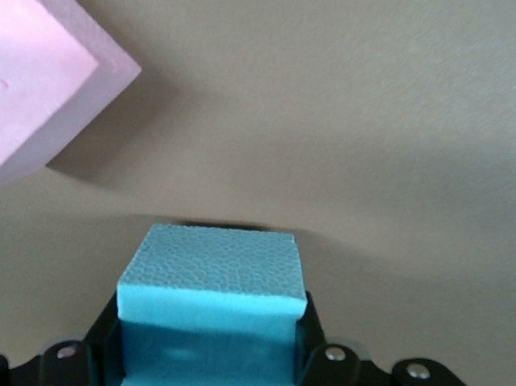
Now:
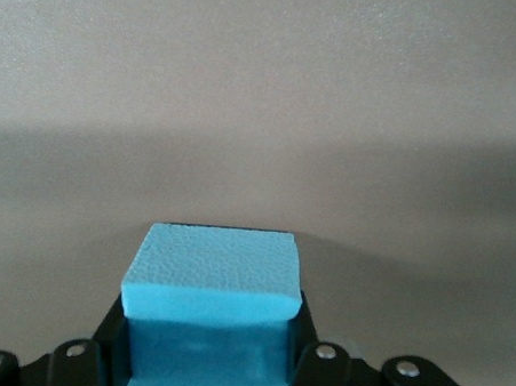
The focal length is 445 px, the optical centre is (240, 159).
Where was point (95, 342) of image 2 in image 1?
on the gripper
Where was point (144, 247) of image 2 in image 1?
moved
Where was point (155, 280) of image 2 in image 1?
moved
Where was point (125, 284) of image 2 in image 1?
moved
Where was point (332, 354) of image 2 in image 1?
on the gripper
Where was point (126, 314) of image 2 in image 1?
on the gripper
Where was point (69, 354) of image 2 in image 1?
on the gripper
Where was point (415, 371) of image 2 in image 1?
on the gripper
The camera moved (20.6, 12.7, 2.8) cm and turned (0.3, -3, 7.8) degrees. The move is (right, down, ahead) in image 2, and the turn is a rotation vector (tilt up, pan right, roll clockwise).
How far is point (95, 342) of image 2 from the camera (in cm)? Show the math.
Same point in image 1: it moves with the camera, so can't triangulate
Depth by eye: about 12.0 cm
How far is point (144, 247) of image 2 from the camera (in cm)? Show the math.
Same point in image 1: it moved, so can't triangulate
Depth by eye: about 16.3 cm
